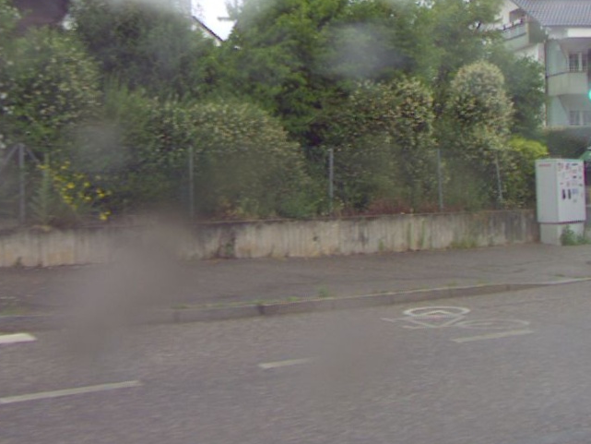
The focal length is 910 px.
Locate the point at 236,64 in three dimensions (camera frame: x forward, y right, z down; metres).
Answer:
(14.99, -0.98, -2.50)

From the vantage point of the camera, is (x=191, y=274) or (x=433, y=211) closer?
(x=191, y=274)

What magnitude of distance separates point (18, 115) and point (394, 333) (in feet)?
19.9

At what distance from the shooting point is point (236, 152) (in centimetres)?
1346

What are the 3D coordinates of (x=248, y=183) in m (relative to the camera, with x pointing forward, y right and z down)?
(13.51, -0.71, -0.55)

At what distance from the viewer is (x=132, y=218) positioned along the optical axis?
11.9 meters

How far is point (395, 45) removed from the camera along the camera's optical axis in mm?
15521

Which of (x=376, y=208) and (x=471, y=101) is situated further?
(x=471, y=101)

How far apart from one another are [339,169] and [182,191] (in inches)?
118

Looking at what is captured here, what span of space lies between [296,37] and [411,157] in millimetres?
2815

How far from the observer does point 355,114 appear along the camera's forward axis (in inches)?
580

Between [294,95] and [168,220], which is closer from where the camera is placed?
[168,220]

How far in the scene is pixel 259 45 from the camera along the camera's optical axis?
1429 cm

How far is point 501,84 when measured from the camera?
19.9 metres

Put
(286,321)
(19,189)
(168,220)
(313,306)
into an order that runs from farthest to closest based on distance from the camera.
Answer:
(168,220) > (19,189) > (313,306) > (286,321)

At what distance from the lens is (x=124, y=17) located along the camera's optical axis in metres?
13.0

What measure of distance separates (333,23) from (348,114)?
1.64 metres

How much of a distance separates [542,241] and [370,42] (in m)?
4.30

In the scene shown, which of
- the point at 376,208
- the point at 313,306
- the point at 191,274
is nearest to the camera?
the point at 313,306

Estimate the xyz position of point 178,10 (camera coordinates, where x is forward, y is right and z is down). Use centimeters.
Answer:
(1378, -180, -312)

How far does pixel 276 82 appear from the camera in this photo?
1458 cm

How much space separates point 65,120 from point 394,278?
15.3ft

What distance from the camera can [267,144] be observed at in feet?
45.3
